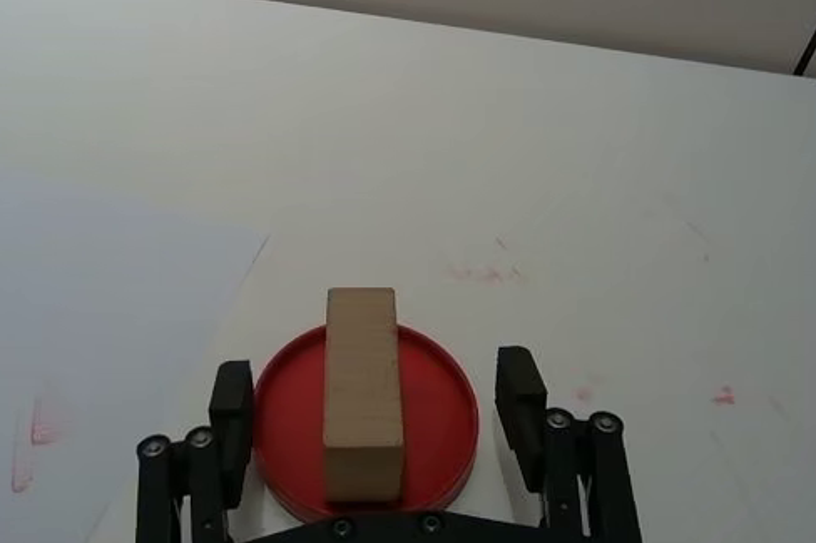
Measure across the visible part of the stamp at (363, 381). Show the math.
Real size ≈ 5.3 cm
Edge pixels: (363, 288), (363, 502)
Size in pixels = 502 - 288 = 214 px
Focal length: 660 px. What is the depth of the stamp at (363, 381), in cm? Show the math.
Distance from the camera = focal length · real size / size in pixels = 660 · 5.3 / 214 = 16.3 cm
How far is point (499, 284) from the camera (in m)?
0.233
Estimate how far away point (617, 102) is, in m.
0.319
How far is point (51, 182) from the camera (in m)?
0.267
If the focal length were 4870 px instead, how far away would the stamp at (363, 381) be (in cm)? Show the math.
Distance from the camera = focal length · real size / size in pixels = 4870 · 5.3 / 214 = 120.6 cm
